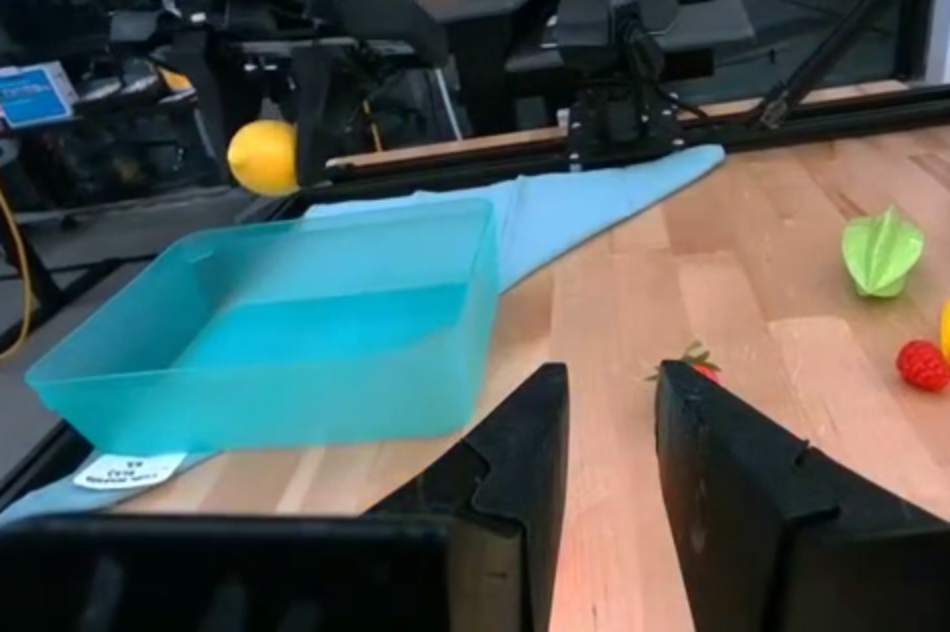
If the camera image is displayed rotated a half-turn, which side, left or right, would the lemon be on relative to the strawberry seen at [925, 371]?
[A] right [B] left

[A] right

If this photo were turned upside down, which would then appear higher in it: the lemon or the strawberry seen at [925, 371]?
[A] the strawberry [B] the lemon

[A] the strawberry

If a pointer moved straight across the picture from right to left, would it pass the strawberry seen at [925, 371] before the lemon?
[A] yes [B] no

[A] yes

